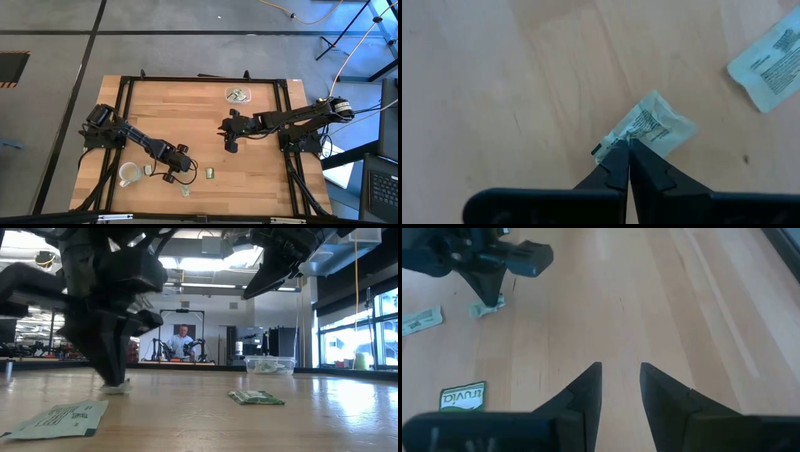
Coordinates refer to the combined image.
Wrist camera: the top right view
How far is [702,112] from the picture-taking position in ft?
0.359

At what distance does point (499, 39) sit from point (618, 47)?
0.226 ft

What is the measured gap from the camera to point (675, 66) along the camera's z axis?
11.1 centimetres

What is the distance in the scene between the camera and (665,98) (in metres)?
0.110

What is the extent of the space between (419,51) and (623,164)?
134 millimetres

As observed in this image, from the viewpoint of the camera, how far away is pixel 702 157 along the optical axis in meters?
0.108

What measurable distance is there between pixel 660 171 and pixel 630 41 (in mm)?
75

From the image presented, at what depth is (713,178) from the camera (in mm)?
108

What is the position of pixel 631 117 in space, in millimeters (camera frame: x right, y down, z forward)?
(16, 2, 108)

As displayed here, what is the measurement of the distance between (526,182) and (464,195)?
0.036 m

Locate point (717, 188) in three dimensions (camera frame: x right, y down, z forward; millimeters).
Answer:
(62, 40, 108)

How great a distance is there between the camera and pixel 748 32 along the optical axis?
0.363 feet

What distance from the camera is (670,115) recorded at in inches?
4.20

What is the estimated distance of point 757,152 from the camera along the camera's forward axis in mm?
108
